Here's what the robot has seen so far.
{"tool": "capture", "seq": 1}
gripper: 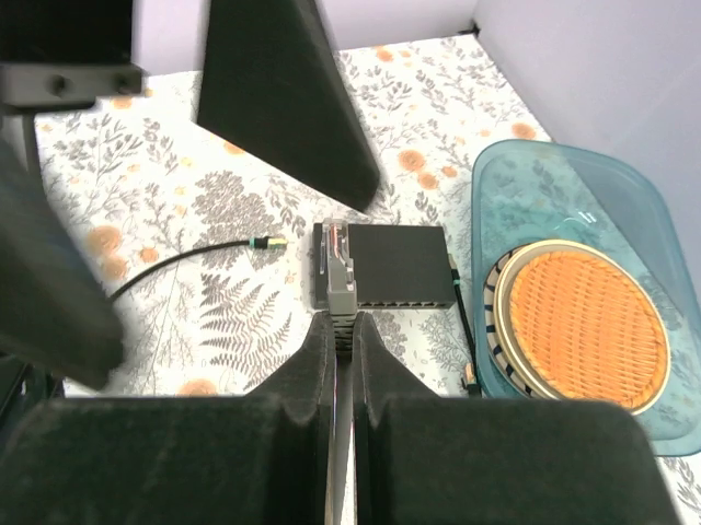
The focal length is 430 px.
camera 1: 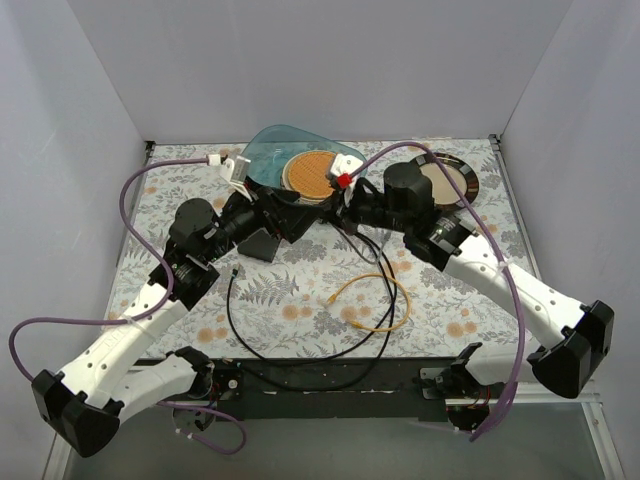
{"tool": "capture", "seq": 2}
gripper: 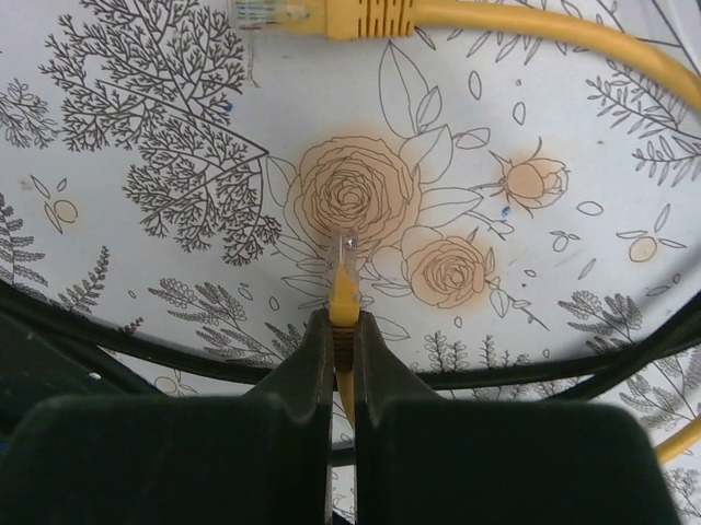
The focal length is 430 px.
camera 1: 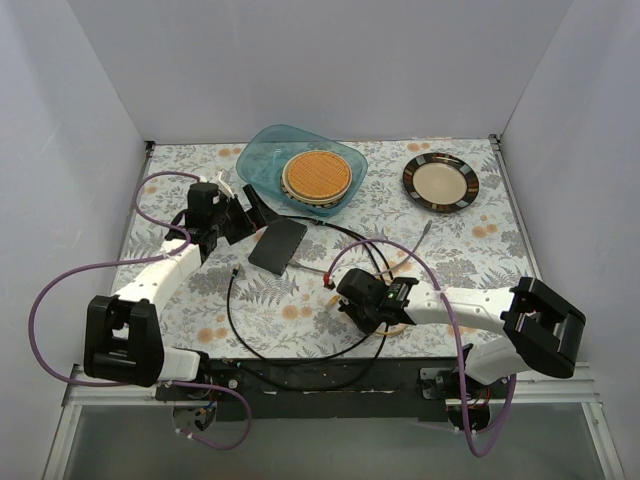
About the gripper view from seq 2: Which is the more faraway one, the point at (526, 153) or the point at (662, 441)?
The point at (662, 441).
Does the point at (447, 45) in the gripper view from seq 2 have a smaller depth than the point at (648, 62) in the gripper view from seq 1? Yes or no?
Yes.
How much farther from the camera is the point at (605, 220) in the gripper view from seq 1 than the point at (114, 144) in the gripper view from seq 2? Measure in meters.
0.47m.
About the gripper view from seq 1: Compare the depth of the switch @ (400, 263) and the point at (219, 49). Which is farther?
The switch @ (400, 263).
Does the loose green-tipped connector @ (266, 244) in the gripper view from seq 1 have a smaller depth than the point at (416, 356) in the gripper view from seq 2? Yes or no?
No.
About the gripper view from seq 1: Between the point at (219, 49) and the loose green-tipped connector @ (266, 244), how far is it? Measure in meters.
Approx. 0.37m.
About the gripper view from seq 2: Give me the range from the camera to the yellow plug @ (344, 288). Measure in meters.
Approx. 0.13m.
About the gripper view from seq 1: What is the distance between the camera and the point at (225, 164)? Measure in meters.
Approx. 0.56m.
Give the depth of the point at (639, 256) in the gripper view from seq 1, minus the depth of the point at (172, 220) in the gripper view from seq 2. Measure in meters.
0.44m.
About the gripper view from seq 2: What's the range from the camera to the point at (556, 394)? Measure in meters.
Approx. 0.17m.
